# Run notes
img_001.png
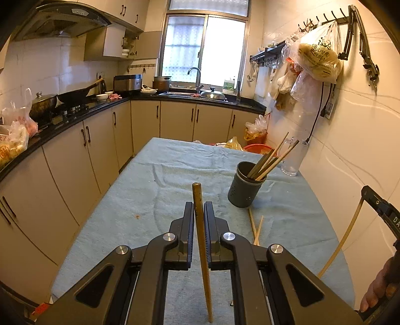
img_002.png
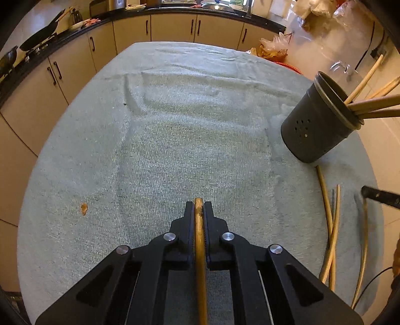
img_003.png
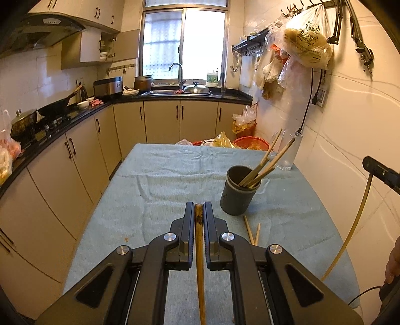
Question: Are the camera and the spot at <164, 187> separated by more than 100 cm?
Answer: Nope.

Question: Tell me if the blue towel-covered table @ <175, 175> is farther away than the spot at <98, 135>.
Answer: Nope.

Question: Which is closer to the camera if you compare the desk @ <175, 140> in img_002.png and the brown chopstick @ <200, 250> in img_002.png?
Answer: The brown chopstick.

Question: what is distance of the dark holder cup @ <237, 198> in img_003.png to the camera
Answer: Approximately 32.8 cm.

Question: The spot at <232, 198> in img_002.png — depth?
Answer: Approximately 13.6 cm.

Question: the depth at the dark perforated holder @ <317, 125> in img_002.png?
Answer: Approximately 12.6 cm.

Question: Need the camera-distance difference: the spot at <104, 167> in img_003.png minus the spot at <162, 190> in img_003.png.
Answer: Approximately 88.1 cm.

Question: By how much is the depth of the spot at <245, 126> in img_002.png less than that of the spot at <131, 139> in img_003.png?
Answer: 138.5 cm.

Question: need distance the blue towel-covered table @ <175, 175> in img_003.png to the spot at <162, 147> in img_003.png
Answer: Approximately 19.8 cm.

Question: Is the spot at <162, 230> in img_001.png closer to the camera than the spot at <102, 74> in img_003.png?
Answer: Yep.

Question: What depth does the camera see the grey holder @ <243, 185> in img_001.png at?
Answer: Approximately 35.6 cm.

